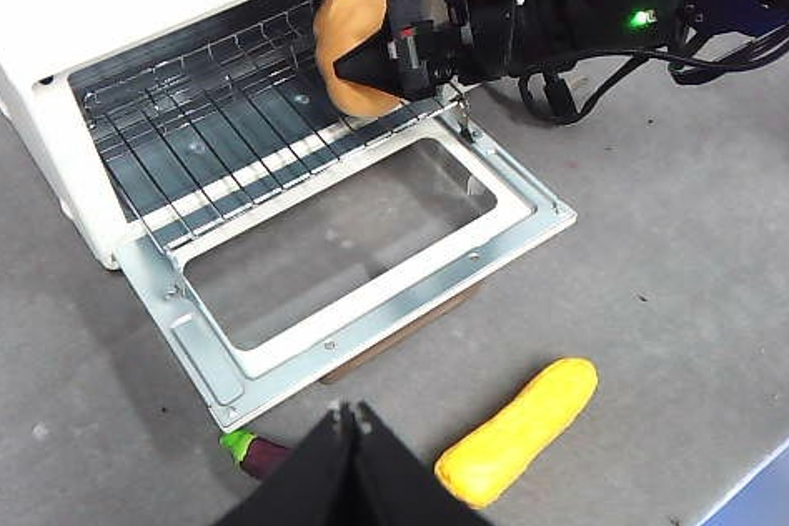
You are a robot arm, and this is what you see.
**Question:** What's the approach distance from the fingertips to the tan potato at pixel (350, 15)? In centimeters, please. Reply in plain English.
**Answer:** The tan potato at pixel (350, 15) is 41.8 cm ahead.

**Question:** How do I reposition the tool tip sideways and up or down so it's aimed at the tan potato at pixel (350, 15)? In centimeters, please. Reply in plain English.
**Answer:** 0.1 cm left and 5.7 cm up, roughly.

